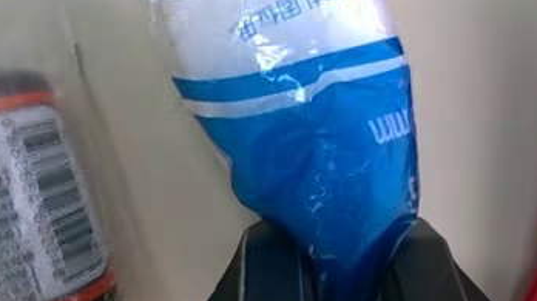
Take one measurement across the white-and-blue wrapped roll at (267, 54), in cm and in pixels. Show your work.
True size ≈ 3.0 cm
Edges: (176, 90), (386, 8)
Size in pixels = √((386 − 176)² + (90 − 8)²) = 225 px
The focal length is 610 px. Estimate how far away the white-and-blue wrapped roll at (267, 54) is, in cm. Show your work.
Depth = focal length × true size ÷ size in pixels = 610 × 3.0 ÷ 225 = 8.1 cm
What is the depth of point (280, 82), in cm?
7.5
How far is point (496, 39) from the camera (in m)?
0.104
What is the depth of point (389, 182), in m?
0.077
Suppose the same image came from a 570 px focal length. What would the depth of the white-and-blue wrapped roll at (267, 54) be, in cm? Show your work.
Depth = focal length × true size ÷ size in pixels = 570 × 3.0 ÷ 225 = 7.6 cm
